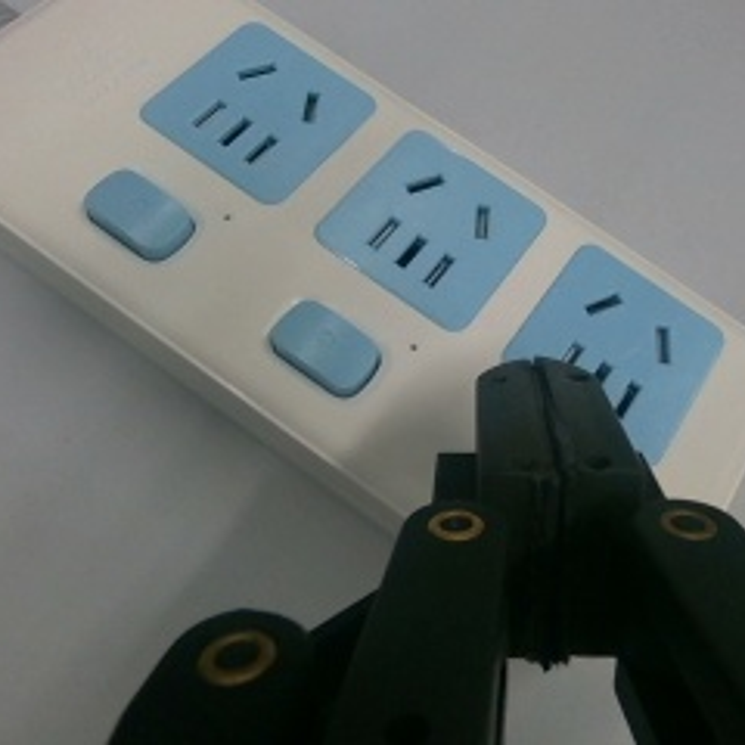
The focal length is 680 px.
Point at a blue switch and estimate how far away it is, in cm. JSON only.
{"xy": [330, 349], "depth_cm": 11.9}
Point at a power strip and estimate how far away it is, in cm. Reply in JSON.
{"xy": [311, 249], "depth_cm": 12.5}
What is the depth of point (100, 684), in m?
0.120
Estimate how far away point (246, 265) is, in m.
0.122
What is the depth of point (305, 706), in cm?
5.4
